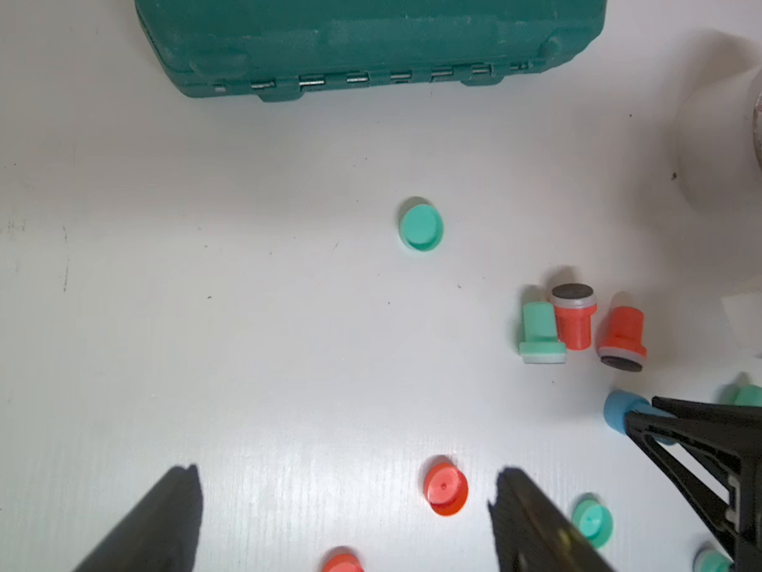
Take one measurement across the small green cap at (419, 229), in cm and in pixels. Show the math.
Physical size ≈ 2.8 cm
Opposite edges: (405, 244), (438, 212)
Apparent size = sqrt((438 - 405)^2 + (244 - 212)^2) = 46 px
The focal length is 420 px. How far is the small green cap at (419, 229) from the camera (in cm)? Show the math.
Depth = focal length * physical size / apparent size = 420 * 2.8 / 46 = 25.6 cm
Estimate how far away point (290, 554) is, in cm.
23.5
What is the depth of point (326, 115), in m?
0.247
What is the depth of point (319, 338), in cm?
24.3
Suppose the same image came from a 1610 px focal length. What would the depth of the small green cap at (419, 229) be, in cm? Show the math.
Depth = focal length * physical size / apparent size = 1610 * 2.8 / 46 = 98.0 cm
